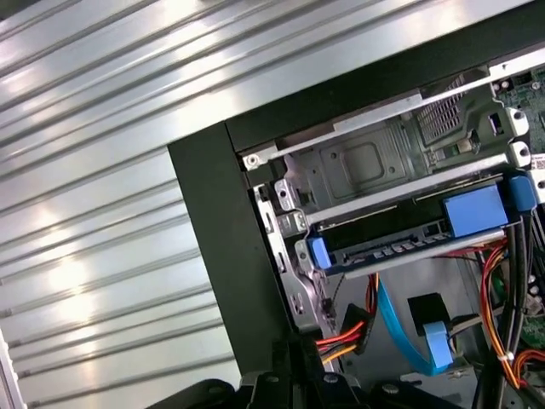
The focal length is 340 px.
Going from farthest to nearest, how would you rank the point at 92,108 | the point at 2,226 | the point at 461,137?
the point at 2,226, the point at 92,108, the point at 461,137

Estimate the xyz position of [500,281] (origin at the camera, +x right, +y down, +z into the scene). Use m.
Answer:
(0.198, 0.064, 0.290)

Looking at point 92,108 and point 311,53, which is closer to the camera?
point 311,53

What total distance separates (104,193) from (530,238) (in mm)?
407

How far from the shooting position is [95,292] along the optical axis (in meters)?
0.392

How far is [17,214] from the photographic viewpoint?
40.8 centimetres

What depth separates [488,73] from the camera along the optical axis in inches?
6.19

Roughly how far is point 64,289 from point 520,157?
17.99 inches

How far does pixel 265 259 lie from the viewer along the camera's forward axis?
17.6 cm

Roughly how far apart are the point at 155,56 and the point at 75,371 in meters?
0.378

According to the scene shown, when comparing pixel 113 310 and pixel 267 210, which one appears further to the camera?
pixel 113 310

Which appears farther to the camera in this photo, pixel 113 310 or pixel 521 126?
pixel 113 310

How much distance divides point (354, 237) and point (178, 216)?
237 millimetres

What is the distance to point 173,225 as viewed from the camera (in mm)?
372

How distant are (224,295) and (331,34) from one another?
0.280m

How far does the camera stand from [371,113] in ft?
0.550

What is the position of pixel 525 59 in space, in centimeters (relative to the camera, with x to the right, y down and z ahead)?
(11.8, -6.9, 15.5)

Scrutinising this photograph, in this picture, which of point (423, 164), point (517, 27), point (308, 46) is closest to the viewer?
point (517, 27)

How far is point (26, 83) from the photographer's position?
392 millimetres

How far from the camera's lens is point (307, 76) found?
0.340 meters

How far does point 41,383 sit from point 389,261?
0.452 metres

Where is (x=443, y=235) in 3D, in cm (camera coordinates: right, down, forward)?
(9.2, 1.5, 18.0)

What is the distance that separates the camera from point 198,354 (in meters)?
0.370
